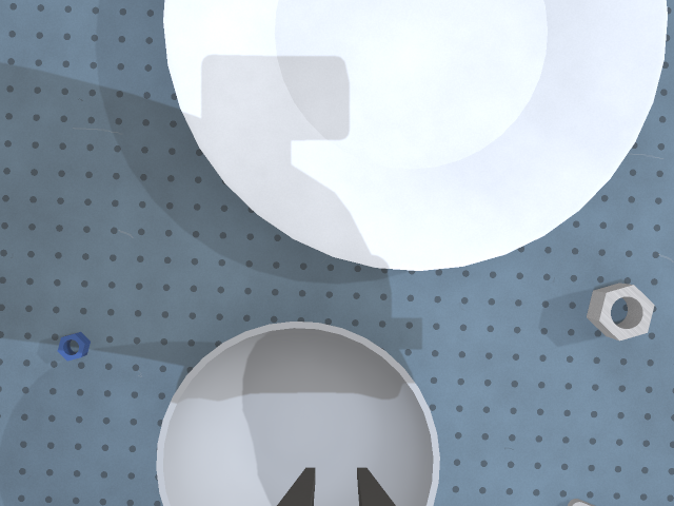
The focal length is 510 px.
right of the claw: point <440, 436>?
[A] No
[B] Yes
B
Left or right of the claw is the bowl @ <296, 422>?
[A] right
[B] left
B
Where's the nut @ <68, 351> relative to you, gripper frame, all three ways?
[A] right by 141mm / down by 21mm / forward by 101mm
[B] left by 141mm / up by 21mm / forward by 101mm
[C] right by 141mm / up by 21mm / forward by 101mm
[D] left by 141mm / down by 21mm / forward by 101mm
B
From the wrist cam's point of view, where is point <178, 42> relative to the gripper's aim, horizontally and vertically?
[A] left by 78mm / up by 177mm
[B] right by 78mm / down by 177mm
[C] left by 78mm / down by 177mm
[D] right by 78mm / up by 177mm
A
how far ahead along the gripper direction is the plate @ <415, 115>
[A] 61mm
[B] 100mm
B
